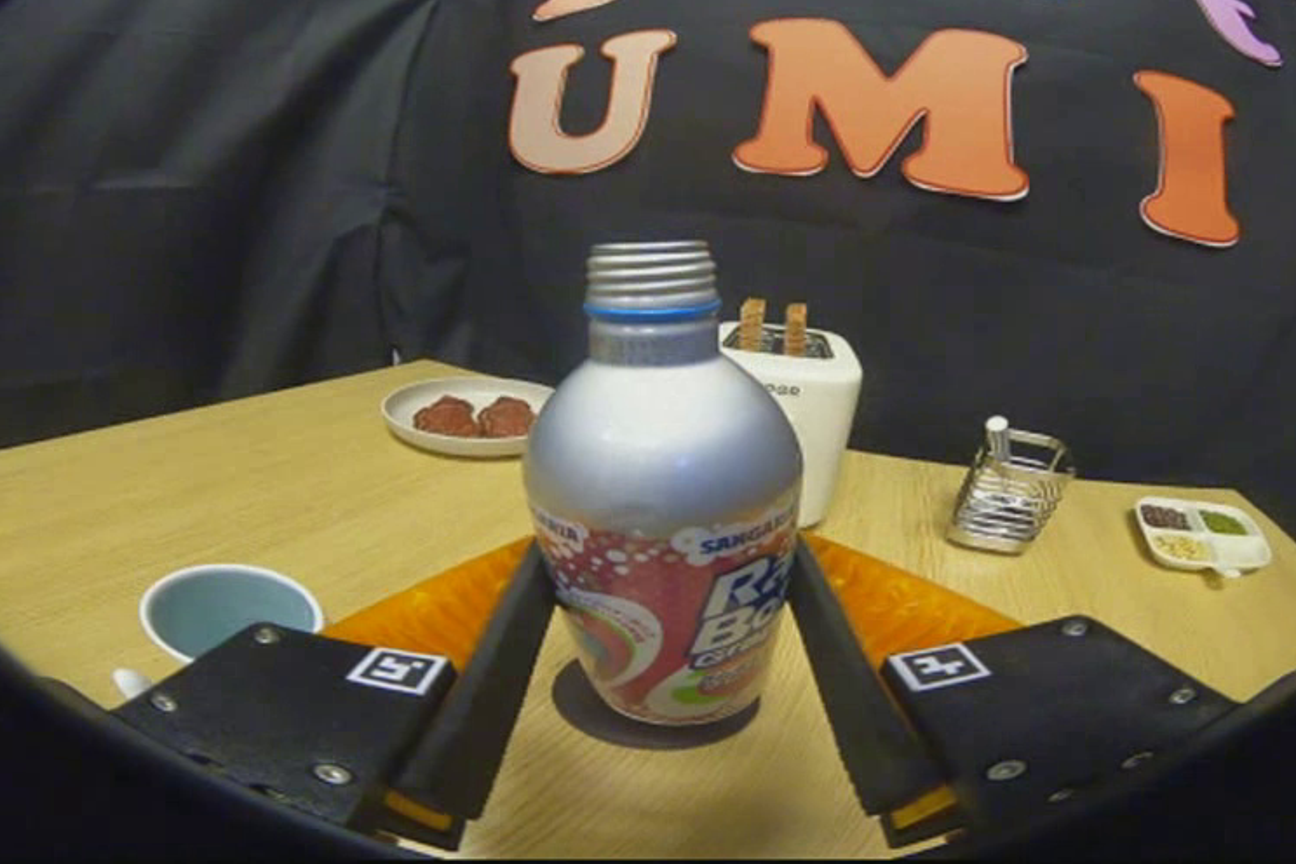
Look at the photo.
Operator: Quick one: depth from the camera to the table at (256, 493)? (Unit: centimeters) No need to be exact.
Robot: 38 cm
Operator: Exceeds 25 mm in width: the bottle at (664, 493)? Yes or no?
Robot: yes
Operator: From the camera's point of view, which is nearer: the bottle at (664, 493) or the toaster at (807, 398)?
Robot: the bottle
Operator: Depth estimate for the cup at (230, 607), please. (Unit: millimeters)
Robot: 181 mm
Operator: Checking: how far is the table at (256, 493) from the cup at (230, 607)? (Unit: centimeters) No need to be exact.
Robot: 24 cm
